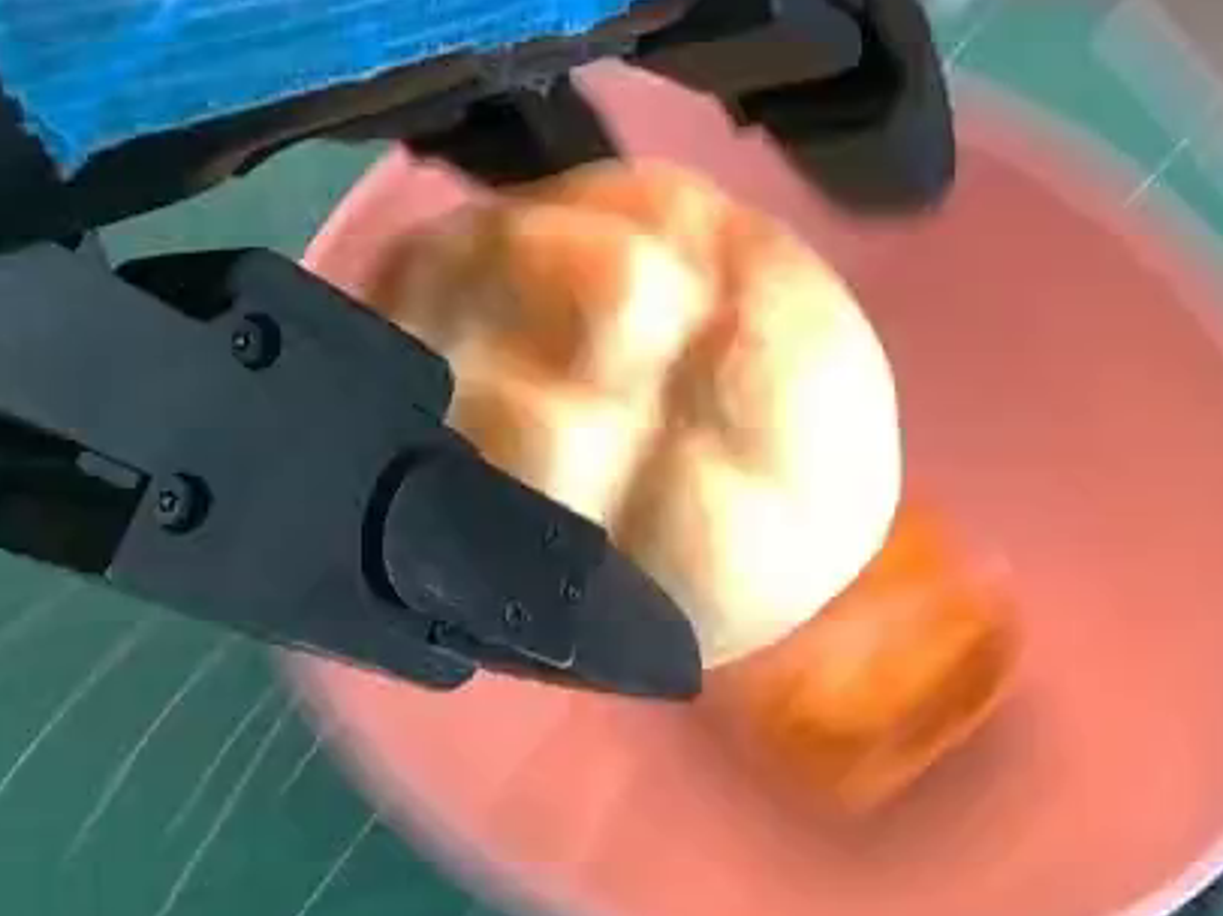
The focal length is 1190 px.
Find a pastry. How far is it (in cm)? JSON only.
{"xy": [881, 676], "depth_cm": 22.2}
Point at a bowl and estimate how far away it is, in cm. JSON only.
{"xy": [1167, 483], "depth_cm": 25.1}
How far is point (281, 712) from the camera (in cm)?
26.4
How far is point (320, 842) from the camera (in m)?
0.25
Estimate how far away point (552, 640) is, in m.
0.10
